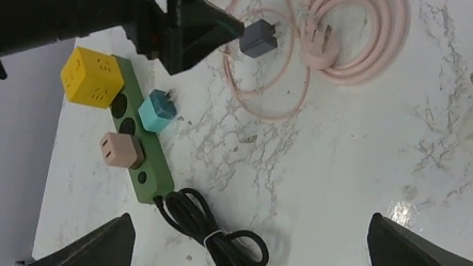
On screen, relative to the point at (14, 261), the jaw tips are higher.
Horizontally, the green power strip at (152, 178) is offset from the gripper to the left.
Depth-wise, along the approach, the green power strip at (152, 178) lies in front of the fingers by 26.1 cm.
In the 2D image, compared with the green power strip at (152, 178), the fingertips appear lower.
